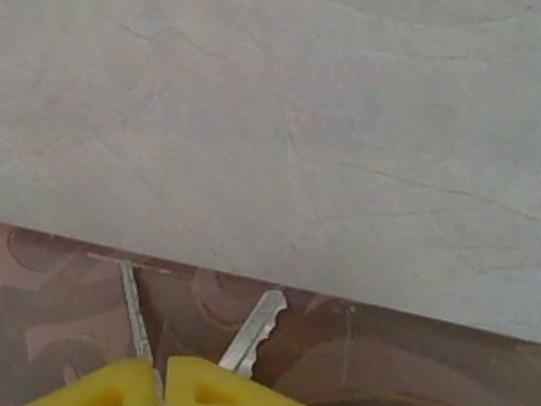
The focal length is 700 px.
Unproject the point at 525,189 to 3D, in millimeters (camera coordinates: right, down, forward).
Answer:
(64, -4, 192)

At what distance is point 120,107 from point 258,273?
6.1 cm

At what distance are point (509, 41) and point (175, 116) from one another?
0.302ft

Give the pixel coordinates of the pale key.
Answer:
(253, 330)

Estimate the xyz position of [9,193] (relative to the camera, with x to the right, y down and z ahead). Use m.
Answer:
(-0.075, -0.002, 0.194)

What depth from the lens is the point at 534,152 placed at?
19.3 cm

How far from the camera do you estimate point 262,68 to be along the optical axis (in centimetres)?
19.7

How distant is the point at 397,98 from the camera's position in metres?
0.195

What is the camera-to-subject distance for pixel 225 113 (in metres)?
0.196

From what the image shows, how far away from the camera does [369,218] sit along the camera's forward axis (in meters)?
0.192

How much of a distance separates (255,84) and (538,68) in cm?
7.4

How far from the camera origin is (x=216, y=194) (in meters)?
0.193

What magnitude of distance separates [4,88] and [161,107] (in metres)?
0.048

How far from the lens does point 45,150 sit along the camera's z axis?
0.640 ft

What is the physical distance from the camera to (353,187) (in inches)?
7.59
